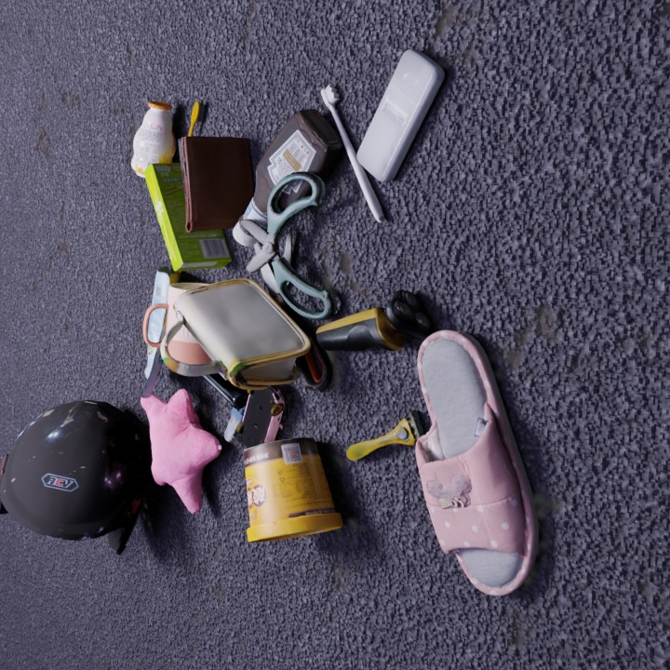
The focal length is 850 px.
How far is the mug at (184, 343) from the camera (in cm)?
121.0
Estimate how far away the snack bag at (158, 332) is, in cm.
128.7
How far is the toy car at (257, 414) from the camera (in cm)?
114.2
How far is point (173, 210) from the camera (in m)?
1.180
